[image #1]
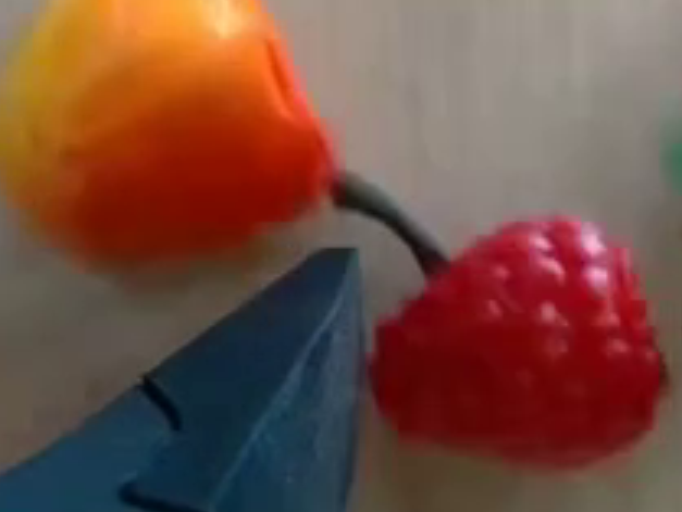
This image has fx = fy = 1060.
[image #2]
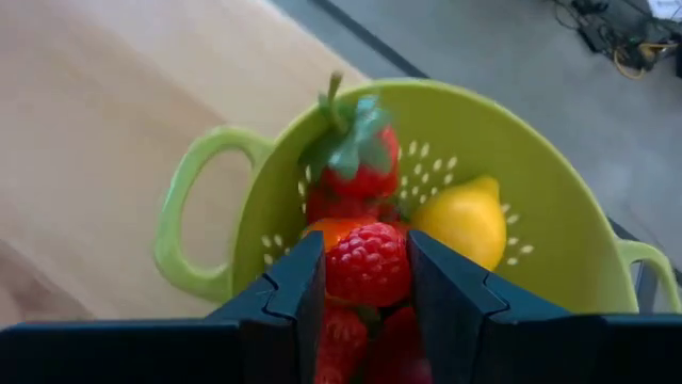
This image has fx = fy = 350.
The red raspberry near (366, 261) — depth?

9.8 centimeters

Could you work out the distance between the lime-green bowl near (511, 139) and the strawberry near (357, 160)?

7.9 centimeters

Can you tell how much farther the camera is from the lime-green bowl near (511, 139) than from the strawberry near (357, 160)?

3.3 centimeters

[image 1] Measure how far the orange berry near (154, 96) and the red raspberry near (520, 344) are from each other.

4.0 centimeters

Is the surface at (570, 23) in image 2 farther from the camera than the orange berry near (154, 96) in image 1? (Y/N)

Y

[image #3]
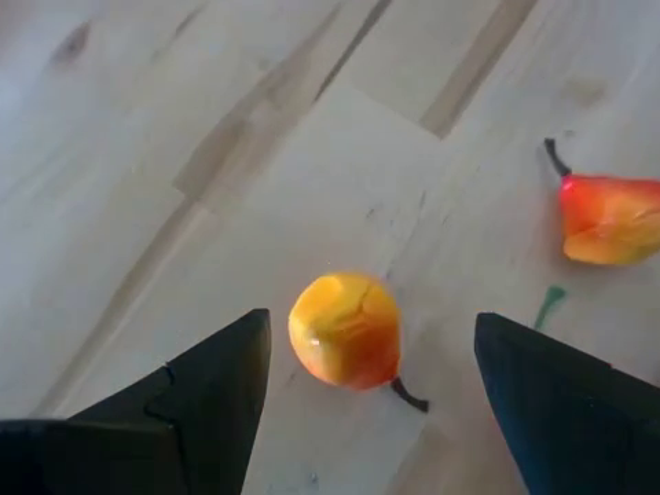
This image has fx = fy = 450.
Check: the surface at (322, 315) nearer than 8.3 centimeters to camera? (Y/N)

N

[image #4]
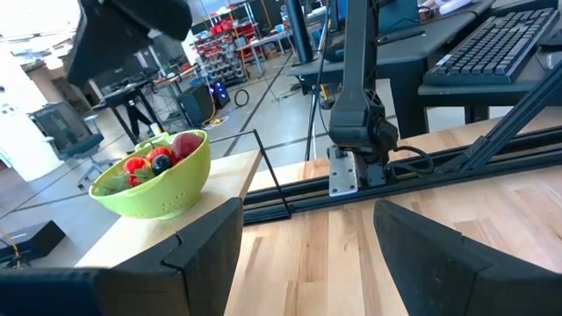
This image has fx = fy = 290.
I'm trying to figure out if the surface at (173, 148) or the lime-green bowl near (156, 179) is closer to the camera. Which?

the lime-green bowl near (156, 179)

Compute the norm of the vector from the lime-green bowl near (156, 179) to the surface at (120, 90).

392.5 centimeters

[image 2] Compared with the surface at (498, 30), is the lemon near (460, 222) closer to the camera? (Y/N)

Y

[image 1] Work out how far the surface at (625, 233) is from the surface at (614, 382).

2.1 centimeters

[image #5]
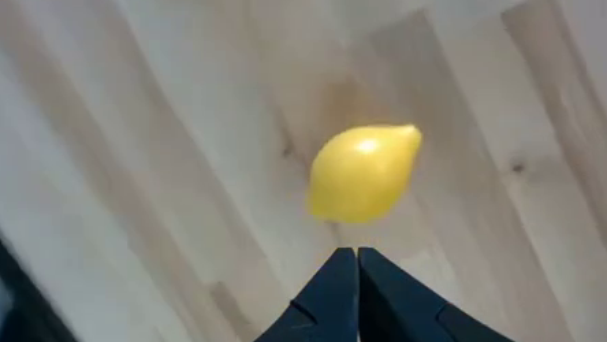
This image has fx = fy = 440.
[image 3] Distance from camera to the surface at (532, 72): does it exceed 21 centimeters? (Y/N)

N

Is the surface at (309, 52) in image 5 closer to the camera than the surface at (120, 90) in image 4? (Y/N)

Y

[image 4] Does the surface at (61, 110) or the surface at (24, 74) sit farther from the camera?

the surface at (24, 74)

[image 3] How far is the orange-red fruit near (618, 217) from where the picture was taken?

11.9 centimeters

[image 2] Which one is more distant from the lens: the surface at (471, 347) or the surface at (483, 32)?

the surface at (483, 32)

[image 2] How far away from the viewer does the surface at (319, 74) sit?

22.0 centimeters

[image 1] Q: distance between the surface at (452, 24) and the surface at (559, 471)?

4.9 centimeters

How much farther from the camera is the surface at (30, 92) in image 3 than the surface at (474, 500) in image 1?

4.4 centimeters

